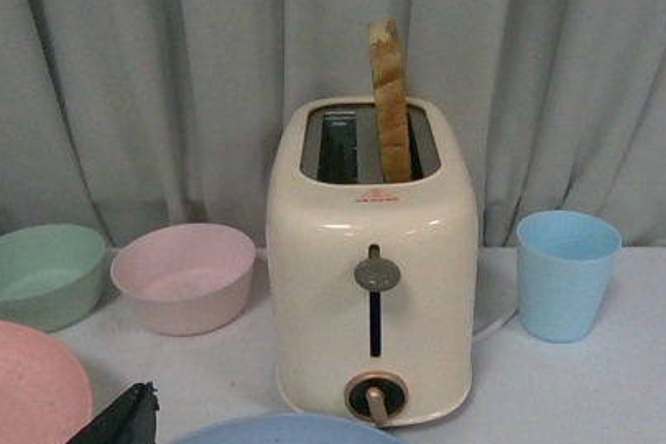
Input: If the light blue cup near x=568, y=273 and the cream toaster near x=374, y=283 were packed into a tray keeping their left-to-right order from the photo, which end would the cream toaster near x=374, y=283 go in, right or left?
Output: left
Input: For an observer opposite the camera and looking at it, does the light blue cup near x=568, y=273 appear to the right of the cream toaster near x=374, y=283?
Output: no
